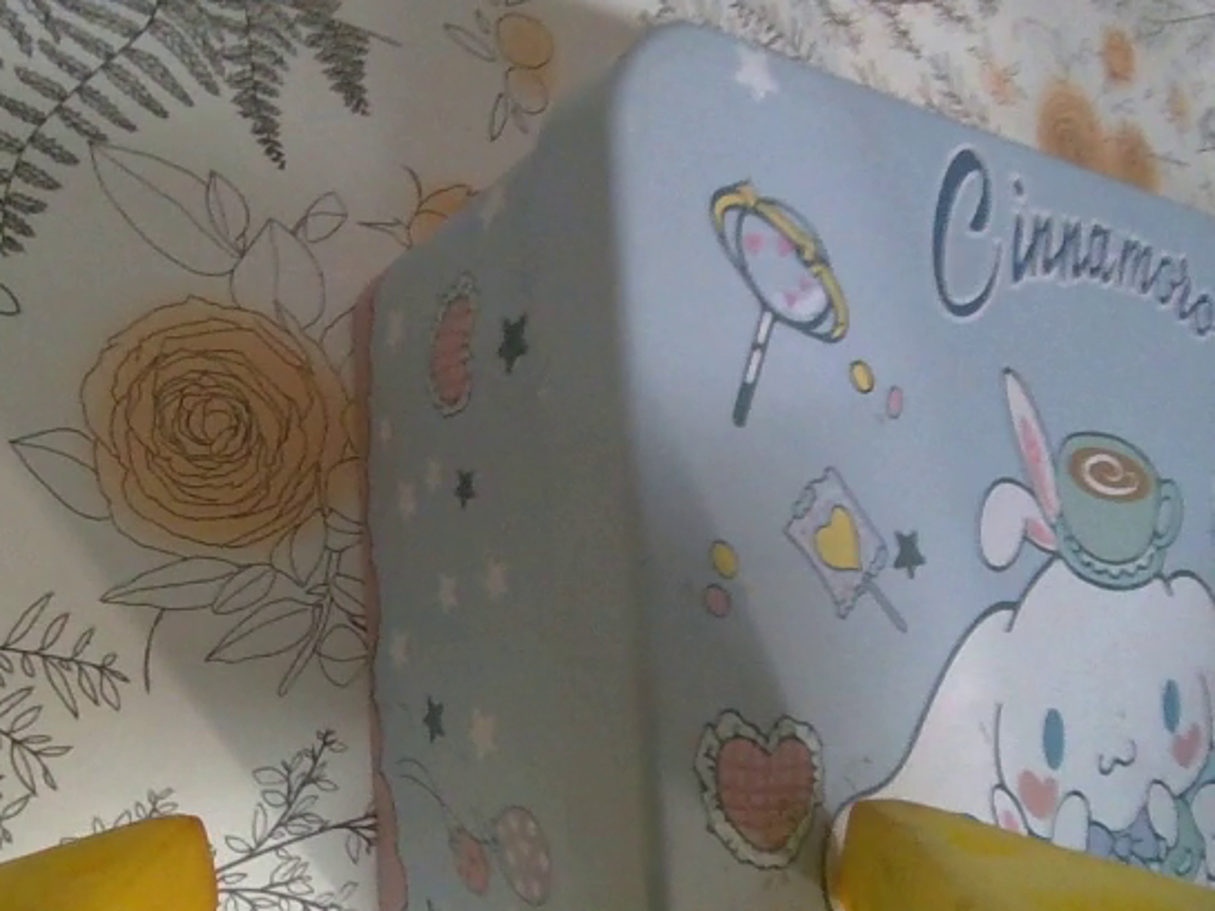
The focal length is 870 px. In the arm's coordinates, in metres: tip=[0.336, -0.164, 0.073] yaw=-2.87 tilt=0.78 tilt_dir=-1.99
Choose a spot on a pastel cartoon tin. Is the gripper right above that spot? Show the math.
Pastel cartoon tin: at (770, 560)
Going straight down, the gripper lands at: (526, 853)
Gap right in the image ≈ 0.018 m
Gap up in the image ≈ 0.031 m
Image right, in the arm's axes = (cos(yaw), sin(yaw)) = (cos(-2.87), sin(-2.87)) = (-0.963, -0.268)
Image up, in the arm's axes = (-sin(yaw), cos(yaw)) = (0.268, -0.963)
Move = gap right · image right + gap up · image up = 0.018 · (-0.963, -0.268) + 0.031 · (0.268, -0.963) = (-0.009, -0.035) m
Target = tip + move = (0.336, -0.164) + (-0.009, -0.035) = (0.327, -0.199) m
Length of the move = √((-0.009)² + (-0.035)²) = 0.036 m
Lined up (within 0.02 m)? 0.036 ≥ 0.02, so no
